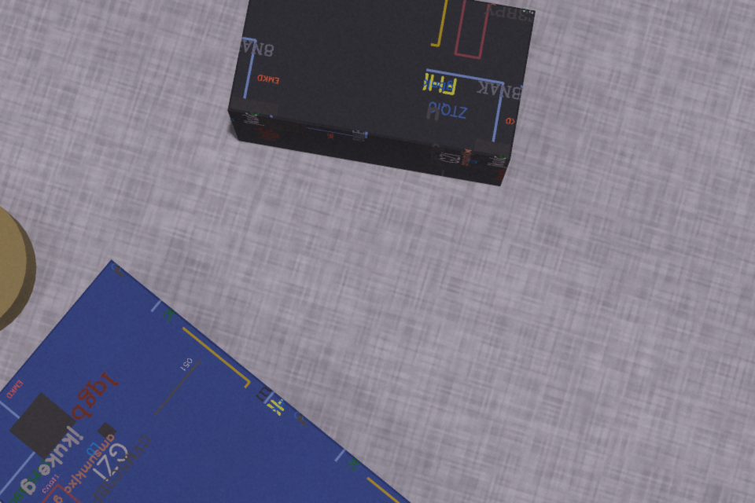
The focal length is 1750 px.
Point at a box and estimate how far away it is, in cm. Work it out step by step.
Location: (385, 82)
Edge pixels: (239, 50), (520, 98)
Apparent size = sqrt((520 - 239)^2 + (98 - 50)^2) = 285 px
Actual size: about 10.1 cm
Depth = focal length * actual size / apparent size = 1750 * 10.1 / 285 = 62.0 cm
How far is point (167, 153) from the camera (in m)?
0.666
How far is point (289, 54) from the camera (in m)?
0.618
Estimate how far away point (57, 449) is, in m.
0.610
